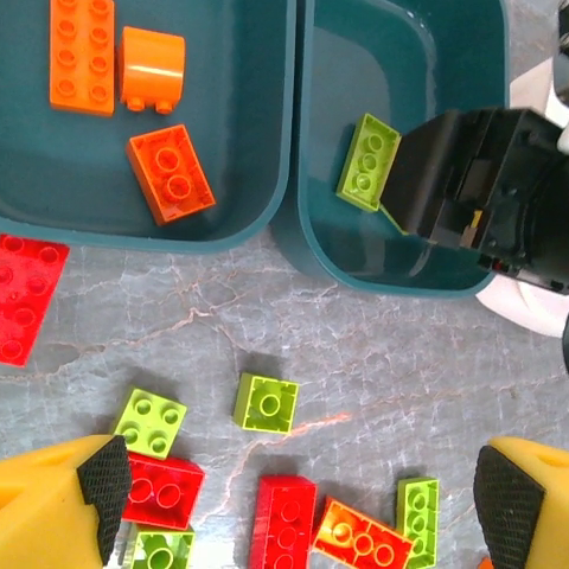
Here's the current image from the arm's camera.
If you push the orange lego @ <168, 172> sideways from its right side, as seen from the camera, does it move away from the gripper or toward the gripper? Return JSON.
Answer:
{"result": "away from the gripper"}
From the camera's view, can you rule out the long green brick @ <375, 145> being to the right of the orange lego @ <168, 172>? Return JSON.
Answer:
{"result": "no"}
